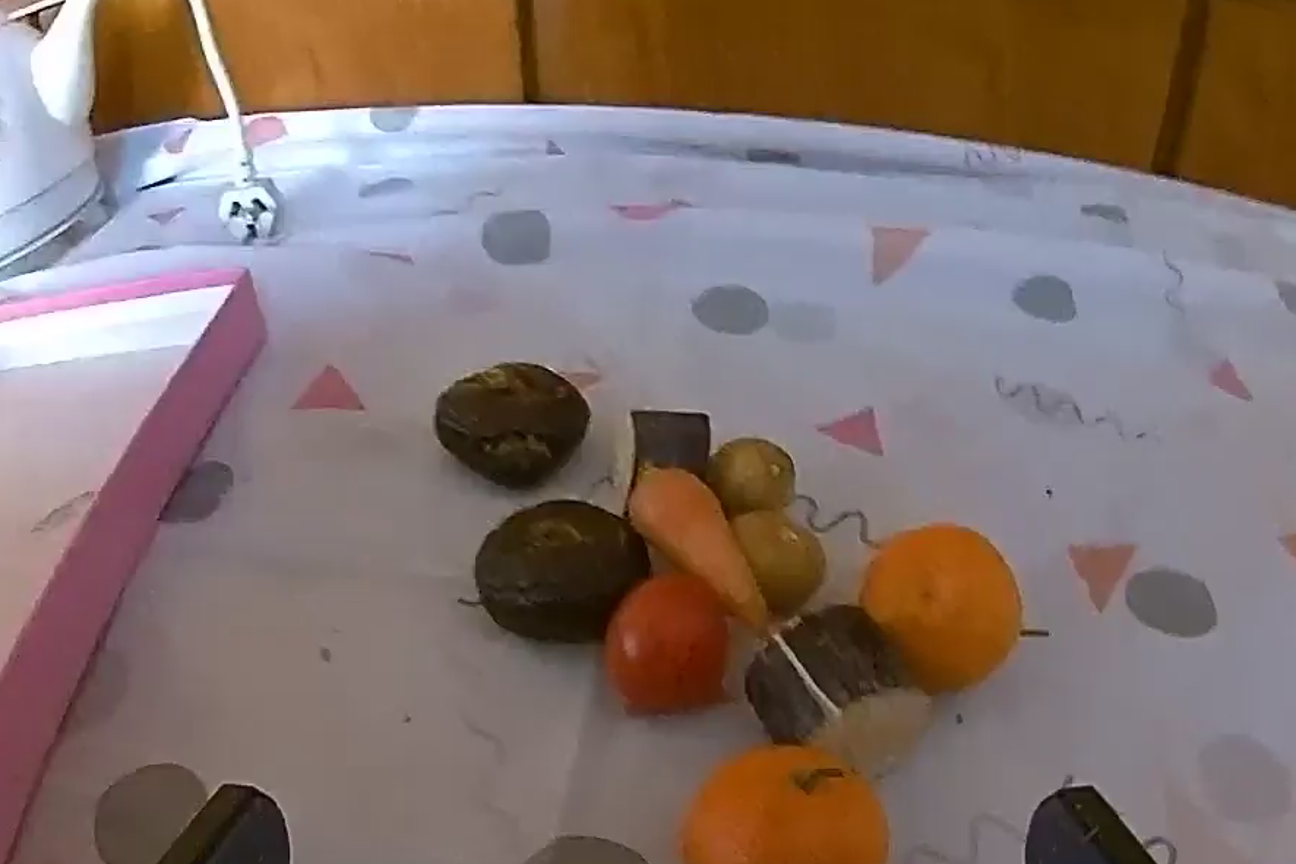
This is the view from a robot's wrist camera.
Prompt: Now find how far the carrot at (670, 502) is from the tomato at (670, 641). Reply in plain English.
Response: Best guess: 4.1 centimeters.

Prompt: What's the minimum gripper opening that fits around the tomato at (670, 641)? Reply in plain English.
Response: Somewhere near 2.7 centimeters.

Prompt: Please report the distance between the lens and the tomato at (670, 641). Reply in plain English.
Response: Roughly 20.0 centimeters.

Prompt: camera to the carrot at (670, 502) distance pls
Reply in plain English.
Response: Roughly 22.6 centimeters.

